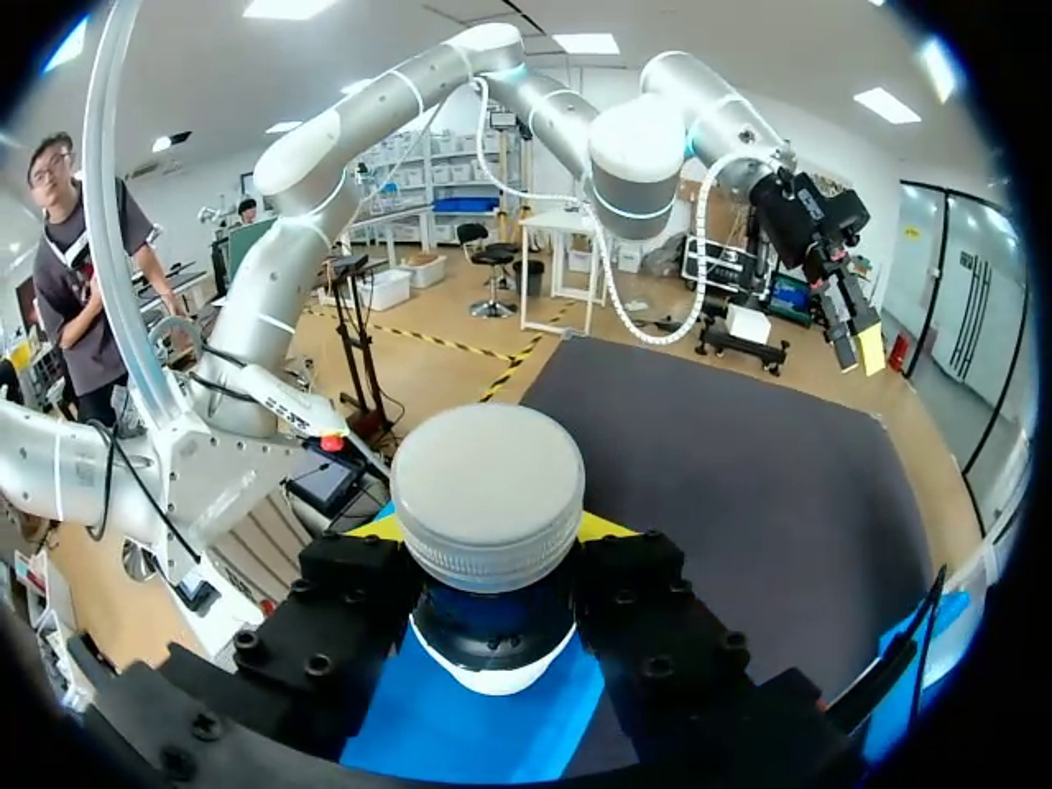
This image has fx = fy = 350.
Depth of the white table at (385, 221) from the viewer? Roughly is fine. Looks like 2.50 meters.
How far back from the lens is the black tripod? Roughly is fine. Roughly 1.42 meters from the viewpoint.
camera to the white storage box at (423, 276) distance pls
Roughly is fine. 2.89 meters, roughly.
